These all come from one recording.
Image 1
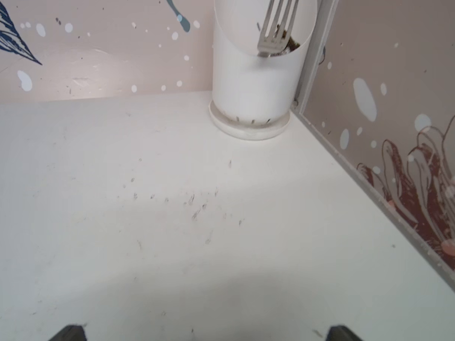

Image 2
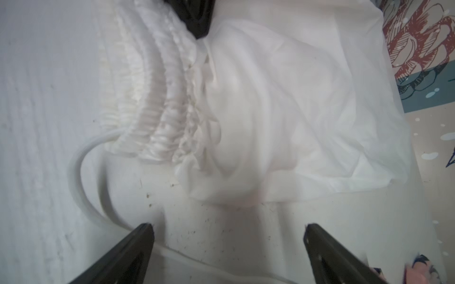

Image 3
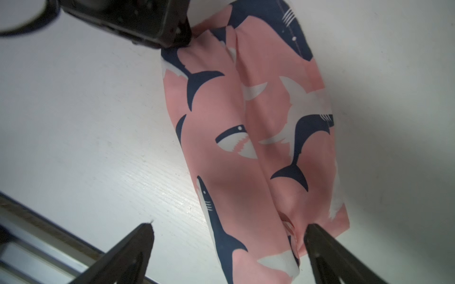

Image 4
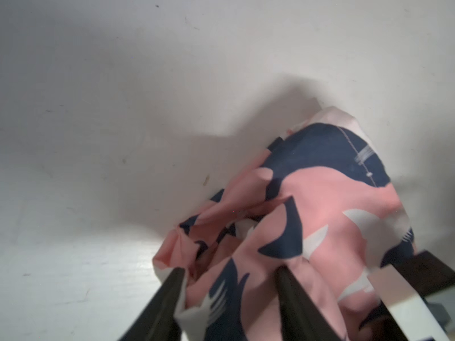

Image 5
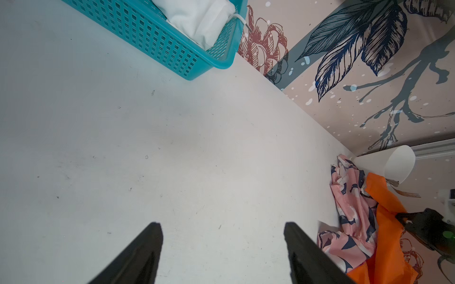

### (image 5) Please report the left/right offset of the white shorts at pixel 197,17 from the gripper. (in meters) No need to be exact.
left: 0.06 m

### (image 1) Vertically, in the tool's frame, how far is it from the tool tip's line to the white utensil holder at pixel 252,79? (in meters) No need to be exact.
up: 0.07 m

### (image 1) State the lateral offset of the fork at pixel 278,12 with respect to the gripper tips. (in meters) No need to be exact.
right: 0.08 m

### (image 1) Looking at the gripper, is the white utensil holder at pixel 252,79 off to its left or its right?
right

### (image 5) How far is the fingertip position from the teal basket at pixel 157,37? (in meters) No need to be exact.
0.26 m

